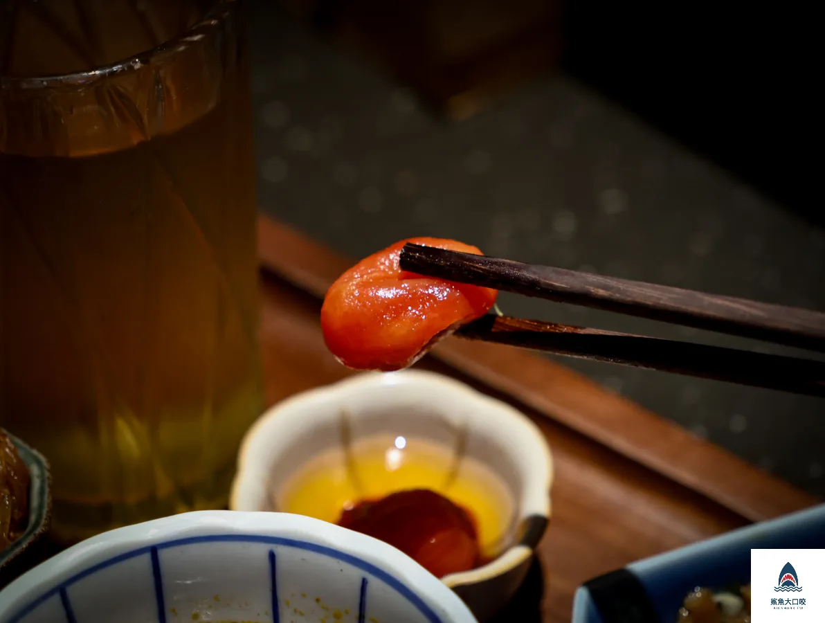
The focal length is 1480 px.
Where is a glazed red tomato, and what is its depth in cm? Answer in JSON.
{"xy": [396, 309], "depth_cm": 27.5}
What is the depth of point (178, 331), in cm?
31.5
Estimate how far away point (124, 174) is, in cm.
29.2
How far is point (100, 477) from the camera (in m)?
0.325
